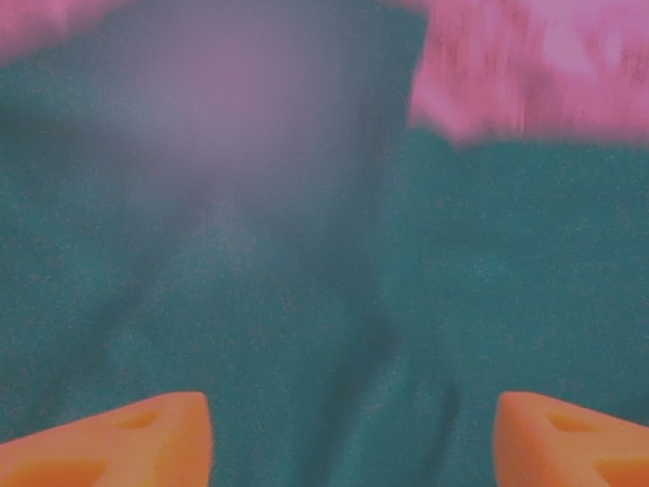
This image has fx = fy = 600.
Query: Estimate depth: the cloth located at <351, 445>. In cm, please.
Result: Roughly 26.5 cm.
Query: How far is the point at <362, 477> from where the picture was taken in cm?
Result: About 26.7 cm.
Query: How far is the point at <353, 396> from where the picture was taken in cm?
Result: Roughly 26.7 cm.
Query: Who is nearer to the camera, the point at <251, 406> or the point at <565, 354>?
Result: The point at <251, 406>.
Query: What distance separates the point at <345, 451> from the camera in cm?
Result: Approximately 26.4 cm.
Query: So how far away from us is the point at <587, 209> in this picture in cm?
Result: Approximately 31.6 cm.
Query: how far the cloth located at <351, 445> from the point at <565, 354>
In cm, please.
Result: approx 12.1 cm
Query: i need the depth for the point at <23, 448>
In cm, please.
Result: 7.5 cm, roughly.
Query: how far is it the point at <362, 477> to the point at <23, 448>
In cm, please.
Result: Best guess: 21.4 cm.
